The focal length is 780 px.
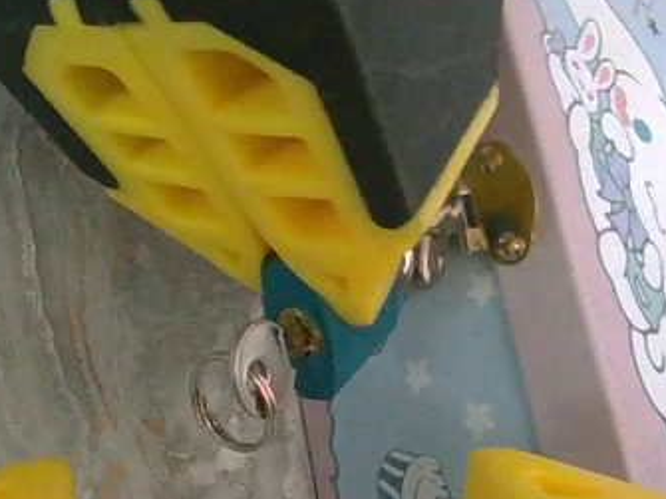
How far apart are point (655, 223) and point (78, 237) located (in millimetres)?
115

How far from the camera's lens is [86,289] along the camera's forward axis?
0.148 meters

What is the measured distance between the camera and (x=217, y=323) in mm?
170

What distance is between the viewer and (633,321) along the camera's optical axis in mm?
143

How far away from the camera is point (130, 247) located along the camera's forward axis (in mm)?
158

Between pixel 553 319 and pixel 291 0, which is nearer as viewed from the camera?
pixel 291 0

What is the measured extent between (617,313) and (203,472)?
84 mm

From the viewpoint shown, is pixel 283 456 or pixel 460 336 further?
pixel 283 456

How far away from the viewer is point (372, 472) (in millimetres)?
166

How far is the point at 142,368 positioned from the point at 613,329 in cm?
8.7

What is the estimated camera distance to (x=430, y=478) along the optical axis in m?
0.156

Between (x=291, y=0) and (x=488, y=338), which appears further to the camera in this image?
(x=488, y=338)

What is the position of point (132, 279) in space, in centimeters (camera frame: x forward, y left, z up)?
(15.7, 4.1, -0.6)

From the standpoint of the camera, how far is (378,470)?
0.543 feet

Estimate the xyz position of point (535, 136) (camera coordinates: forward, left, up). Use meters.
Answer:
(0.138, -0.035, 0.020)

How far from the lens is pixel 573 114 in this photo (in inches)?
5.91

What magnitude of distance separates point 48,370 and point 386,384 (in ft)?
0.219

